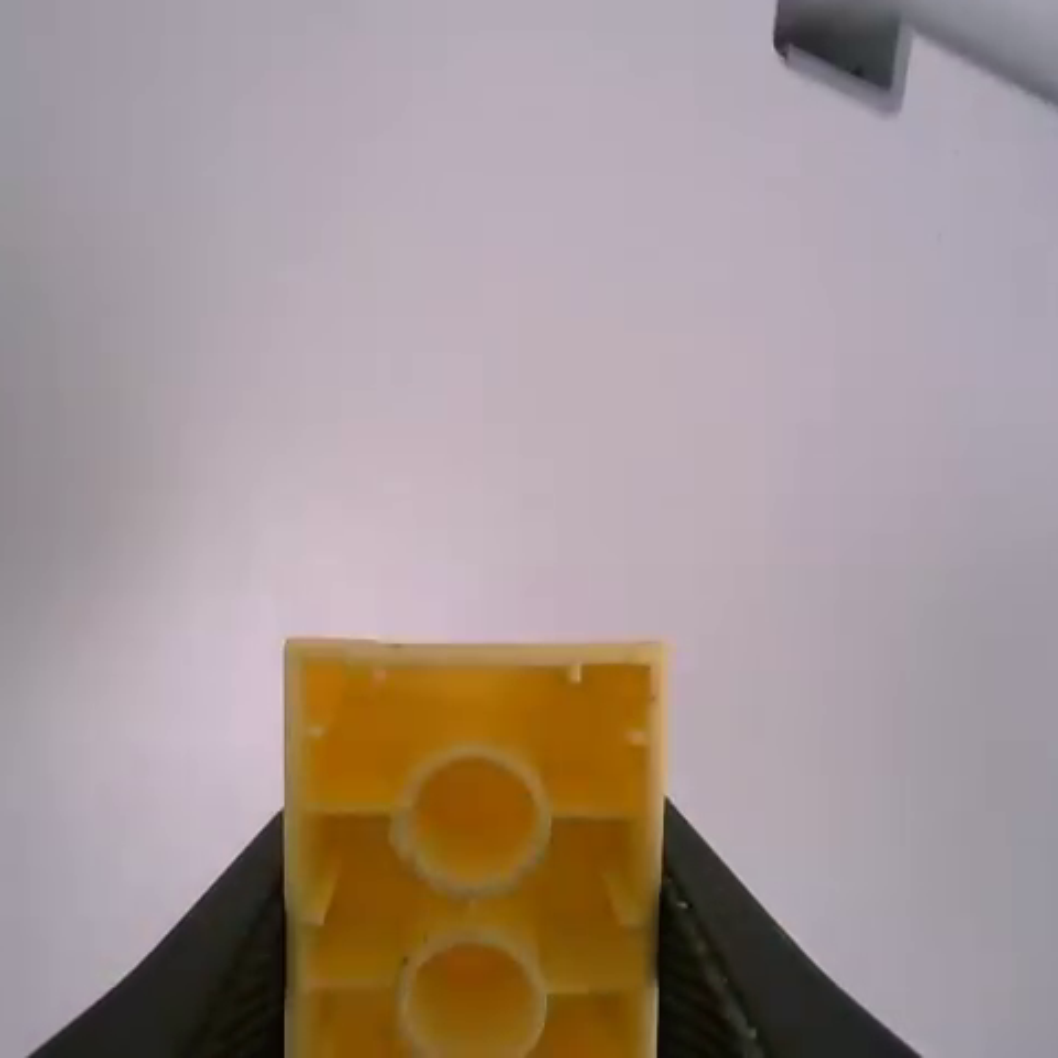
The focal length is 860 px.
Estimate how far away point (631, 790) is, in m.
0.069
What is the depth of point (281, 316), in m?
0.215
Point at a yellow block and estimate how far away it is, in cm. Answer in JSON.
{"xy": [474, 871], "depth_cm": 6.6}
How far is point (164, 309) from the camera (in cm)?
20.1
